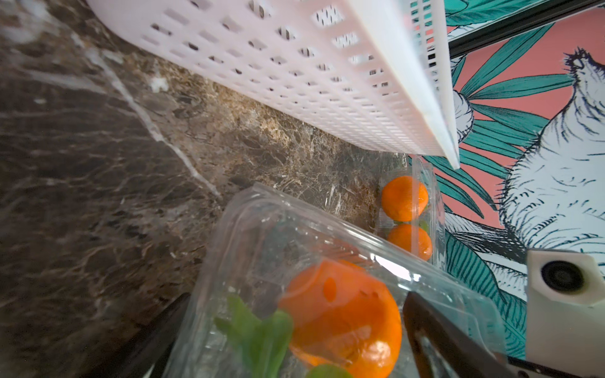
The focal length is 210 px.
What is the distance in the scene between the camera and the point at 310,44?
70 millimetres

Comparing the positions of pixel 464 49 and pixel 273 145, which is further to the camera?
pixel 464 49

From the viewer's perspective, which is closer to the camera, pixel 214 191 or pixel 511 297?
pixel 214 191

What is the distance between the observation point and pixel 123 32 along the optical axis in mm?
84

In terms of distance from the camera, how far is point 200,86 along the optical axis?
120mm

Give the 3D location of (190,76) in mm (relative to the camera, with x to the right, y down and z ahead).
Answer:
(-58, -55, 117)

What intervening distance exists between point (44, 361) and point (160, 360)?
3.5cm

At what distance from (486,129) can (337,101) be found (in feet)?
1.85

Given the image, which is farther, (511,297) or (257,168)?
(511,297)

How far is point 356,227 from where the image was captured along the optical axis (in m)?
0.26

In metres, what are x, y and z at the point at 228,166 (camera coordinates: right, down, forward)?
(-0.042, -0.010, 0.130)

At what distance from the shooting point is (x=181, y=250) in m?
0.10

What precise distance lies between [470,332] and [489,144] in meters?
0.38

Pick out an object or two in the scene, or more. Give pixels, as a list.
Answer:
- clear plastic clamshell container [262, 235]

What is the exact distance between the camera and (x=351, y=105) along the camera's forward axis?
0.12 meters

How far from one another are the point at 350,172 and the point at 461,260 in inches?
18.39

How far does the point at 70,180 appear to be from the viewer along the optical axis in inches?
3.08

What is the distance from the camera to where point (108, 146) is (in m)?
0.09
